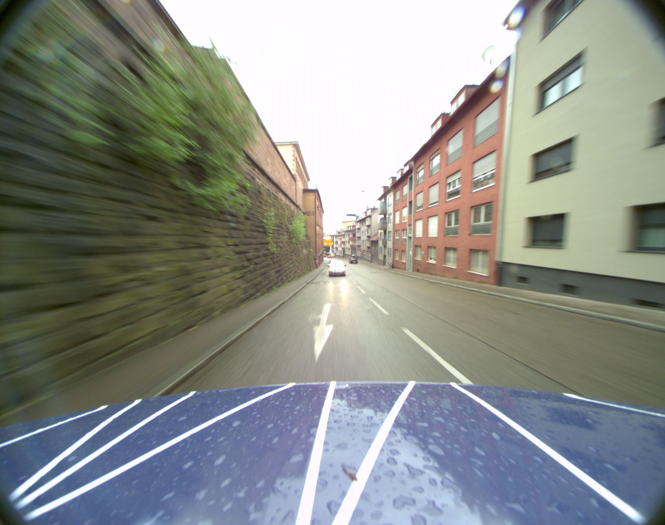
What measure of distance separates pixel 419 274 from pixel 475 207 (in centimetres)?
1090

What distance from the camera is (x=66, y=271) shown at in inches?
120

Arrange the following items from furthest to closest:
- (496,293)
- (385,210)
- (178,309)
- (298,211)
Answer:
(385,210) → (298,211) → (496,293) → (178,309)

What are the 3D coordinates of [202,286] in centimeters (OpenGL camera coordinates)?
(-332, -54, -590)

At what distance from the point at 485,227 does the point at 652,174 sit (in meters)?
7.53

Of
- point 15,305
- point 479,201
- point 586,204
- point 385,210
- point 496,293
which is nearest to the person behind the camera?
point 15,305

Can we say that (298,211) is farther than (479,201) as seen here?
Yes

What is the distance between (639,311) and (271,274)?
13.2 meters

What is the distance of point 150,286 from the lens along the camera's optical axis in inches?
169

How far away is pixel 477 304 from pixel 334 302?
5554 millimetres

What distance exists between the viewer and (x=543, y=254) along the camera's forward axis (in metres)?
9.66

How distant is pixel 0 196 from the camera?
2562 mm

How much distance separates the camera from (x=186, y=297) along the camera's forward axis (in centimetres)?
520

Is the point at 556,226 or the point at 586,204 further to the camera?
the point at 556,226

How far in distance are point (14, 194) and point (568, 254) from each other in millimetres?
13601

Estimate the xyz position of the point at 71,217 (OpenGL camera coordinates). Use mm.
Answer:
(-3612, 655, -3222)

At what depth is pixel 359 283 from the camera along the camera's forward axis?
17.3m

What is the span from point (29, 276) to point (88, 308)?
72cm

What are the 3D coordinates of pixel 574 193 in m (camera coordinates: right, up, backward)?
(8.58, 2.54, -8.33)

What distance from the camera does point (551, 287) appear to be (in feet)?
30.8

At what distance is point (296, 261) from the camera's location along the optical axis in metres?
20.6

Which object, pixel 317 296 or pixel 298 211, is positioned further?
pixel 298 211

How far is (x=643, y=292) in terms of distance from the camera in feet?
21.5
